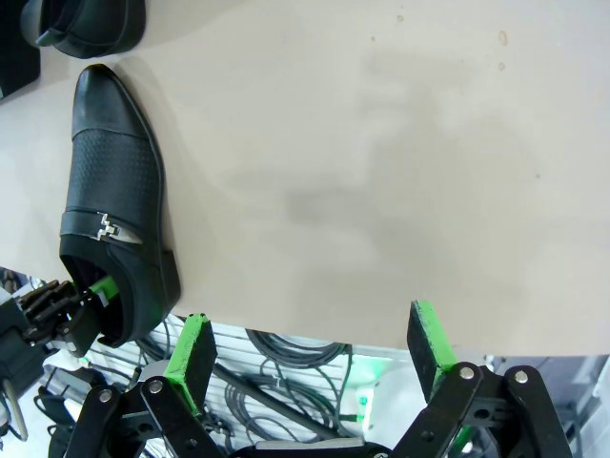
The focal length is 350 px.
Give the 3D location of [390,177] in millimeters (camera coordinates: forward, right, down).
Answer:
(259, 65, -47)

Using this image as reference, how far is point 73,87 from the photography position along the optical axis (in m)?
0.295

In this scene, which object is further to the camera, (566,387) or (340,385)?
(566,387)

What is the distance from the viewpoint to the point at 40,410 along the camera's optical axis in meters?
1.848

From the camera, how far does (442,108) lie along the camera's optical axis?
0.747 ft

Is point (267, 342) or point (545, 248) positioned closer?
point (545, 248)

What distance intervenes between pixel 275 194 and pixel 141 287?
0.151 m

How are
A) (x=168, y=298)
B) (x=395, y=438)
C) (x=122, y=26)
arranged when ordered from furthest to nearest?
(x=395, y=438), (x=168, y=298), (x=122, y=26)

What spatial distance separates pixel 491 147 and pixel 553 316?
6.95 inches

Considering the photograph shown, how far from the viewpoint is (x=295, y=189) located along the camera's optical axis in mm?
283

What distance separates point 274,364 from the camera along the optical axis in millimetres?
573

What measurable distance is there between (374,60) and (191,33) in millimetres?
156

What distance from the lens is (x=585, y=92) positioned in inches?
7.34

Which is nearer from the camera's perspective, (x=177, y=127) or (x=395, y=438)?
(x=177, y=127)

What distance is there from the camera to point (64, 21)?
174 mm

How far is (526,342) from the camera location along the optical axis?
283 mm

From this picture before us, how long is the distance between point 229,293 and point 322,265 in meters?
0.107

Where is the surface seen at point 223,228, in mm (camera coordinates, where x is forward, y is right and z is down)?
(316, -77, -9)

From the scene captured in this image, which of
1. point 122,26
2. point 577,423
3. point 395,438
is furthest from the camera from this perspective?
point 577,423

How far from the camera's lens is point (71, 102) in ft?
0.995

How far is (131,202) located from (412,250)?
0.247 m

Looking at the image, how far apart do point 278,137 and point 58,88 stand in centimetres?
28.3

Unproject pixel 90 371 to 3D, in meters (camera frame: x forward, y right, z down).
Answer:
(0.742, -0.571, 0.351)
